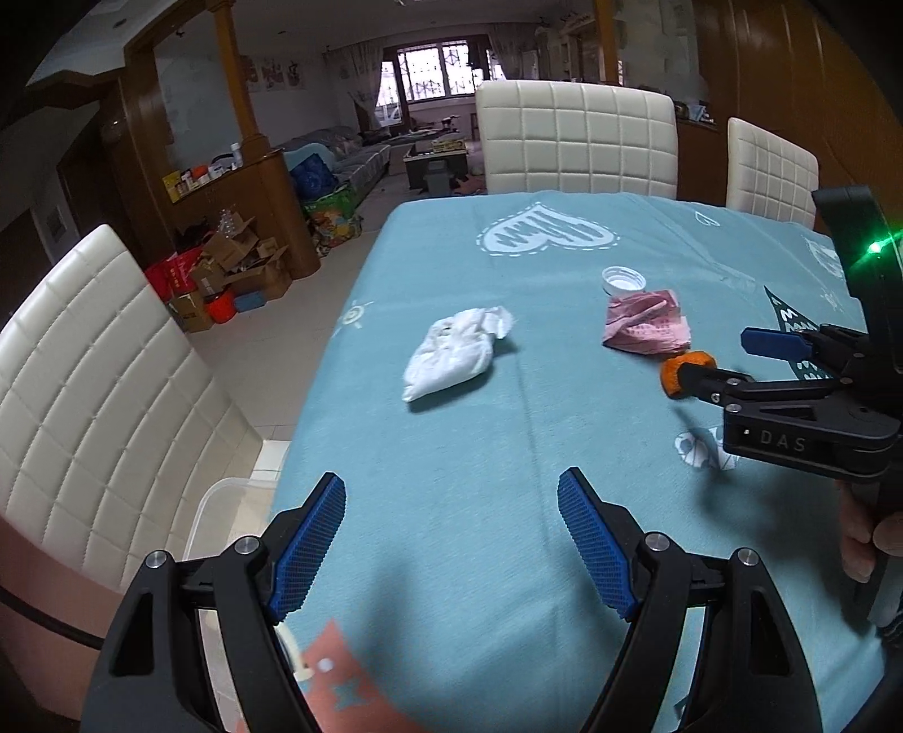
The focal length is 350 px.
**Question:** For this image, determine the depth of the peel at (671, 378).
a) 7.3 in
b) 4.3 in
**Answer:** a) 7.3 in

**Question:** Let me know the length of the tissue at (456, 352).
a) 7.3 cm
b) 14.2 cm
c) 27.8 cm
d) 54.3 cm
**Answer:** a) 7.3 cm

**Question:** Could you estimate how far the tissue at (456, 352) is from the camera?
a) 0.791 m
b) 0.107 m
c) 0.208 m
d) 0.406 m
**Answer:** c) 0.208 m

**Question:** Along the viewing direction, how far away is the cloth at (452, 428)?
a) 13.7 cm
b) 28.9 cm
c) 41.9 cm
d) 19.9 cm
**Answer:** d) 19.9 cm

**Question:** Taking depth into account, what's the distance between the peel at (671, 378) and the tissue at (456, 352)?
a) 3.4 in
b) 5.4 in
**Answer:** b) 5.4 in

